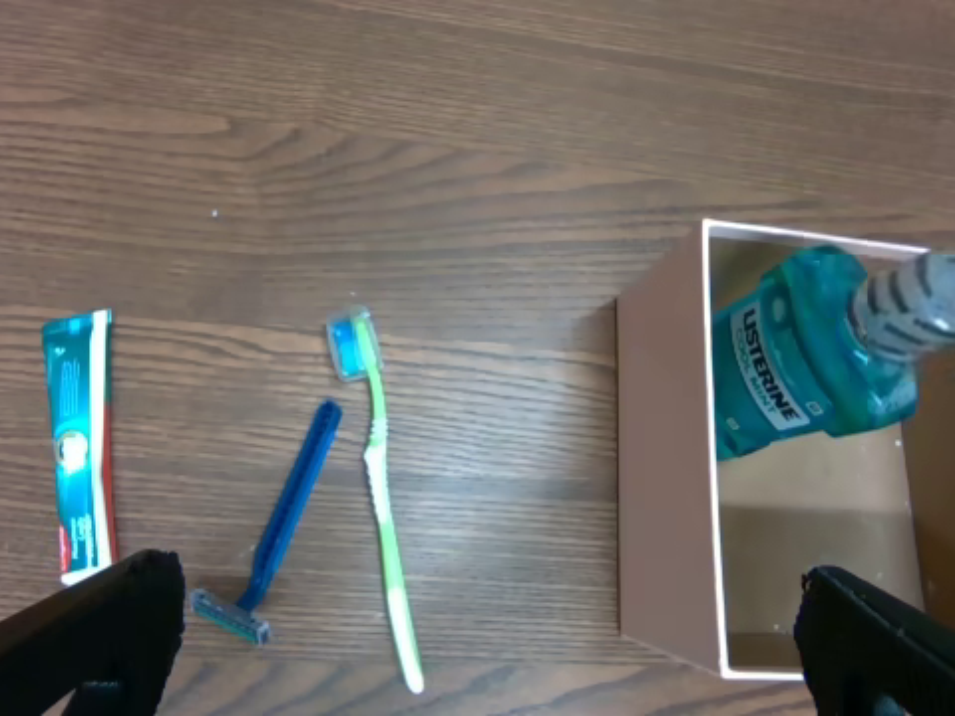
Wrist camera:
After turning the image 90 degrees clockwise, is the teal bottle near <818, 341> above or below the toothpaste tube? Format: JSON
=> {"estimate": "below"}
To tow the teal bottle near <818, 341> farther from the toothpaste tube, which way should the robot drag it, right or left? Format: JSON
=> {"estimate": "right"}
